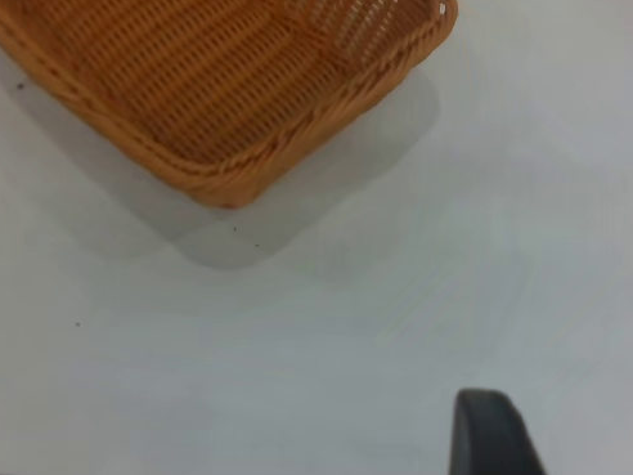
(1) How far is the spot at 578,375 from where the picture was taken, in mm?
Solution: 433 millimeters
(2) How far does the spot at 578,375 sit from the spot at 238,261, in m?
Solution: 0.198 meters
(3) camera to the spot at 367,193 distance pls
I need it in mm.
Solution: 476 millimeters
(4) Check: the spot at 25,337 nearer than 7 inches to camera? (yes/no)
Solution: No
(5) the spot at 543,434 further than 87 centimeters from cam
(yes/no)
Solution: No
